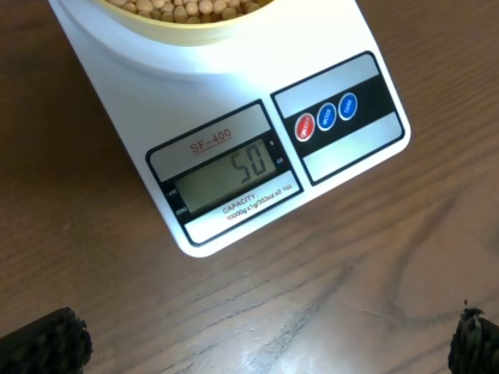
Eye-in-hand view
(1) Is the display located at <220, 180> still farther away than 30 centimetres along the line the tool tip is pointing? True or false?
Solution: false
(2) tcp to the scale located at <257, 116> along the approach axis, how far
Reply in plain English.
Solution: The forward distance from the fingertips along the approach axis to the scale located at <257, 116> is 13.5 centimetres.
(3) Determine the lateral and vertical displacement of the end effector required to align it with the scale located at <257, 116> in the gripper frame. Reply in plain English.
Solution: The in-plane displacement from the gripper axis to the scale located at <257, 116> amounts to 0.9 centimetres left and 2.1 centimetres up.
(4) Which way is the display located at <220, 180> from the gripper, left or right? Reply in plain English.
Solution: In this image, the display located at <220, 180> sits on the gripper's left.
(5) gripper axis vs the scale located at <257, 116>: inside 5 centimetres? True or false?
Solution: true
